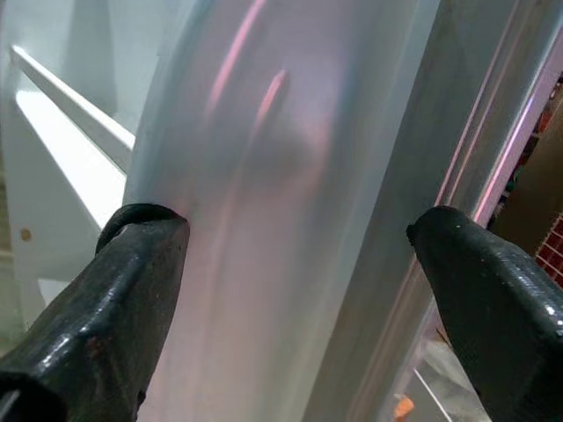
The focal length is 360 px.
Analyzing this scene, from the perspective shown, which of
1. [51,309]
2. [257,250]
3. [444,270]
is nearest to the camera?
[51,309]

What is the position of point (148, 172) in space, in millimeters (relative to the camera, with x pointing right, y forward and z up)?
(-35, 94, 10)

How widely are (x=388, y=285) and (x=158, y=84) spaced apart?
97 mm

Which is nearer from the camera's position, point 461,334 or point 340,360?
point 461,334

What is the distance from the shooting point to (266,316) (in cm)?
13.6

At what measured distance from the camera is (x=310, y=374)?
0.148 m

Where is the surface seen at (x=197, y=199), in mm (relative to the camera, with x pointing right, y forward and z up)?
(-23, 99, 3)

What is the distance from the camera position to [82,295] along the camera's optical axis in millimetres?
59

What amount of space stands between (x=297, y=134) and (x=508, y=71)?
61 mm

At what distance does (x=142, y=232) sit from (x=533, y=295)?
76mm

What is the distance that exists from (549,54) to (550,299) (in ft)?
0.234

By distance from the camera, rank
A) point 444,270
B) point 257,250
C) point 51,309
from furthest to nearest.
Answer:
point 257,250, point 444,270, point 51,309

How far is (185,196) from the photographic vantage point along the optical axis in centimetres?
9.7

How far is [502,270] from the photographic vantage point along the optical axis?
67 mm

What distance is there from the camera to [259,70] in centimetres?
9.5

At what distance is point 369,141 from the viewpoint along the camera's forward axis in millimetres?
115

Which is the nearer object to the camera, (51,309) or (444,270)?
(51,309)

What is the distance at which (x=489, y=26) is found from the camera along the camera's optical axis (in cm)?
9.8

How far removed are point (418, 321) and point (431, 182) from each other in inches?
1.96

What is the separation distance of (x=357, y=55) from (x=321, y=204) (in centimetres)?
4.9

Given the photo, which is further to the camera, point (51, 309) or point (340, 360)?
point (340, 360)

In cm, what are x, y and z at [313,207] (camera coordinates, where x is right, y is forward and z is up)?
(1.2, 12.1, 0.1)

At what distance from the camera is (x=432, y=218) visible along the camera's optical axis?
0.312 feet
